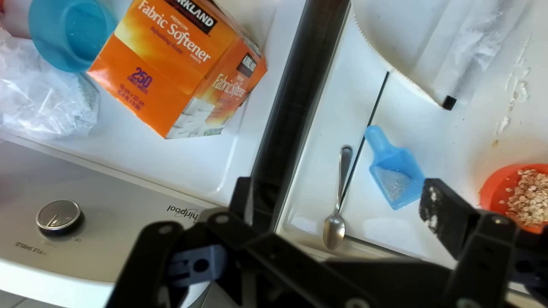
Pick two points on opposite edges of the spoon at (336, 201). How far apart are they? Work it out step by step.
Physical span ≈ 16.3 cm
Edges: (332, 249), (342, 148)
Apparent span = √((342 - 332)² + (249 - 148)²) = 101 px
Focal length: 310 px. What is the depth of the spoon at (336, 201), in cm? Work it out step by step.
Depth = focal length · physical span / apparent span = 310 · 16.3 / 101 = 50.0 cm
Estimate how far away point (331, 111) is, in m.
0.484
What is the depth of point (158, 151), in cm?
51.5
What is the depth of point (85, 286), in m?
0.332
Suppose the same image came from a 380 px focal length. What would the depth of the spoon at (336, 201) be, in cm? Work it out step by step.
Depth = focal length · physical span / apparent span = 380 · 16.3 / 101 = 61.3 cm
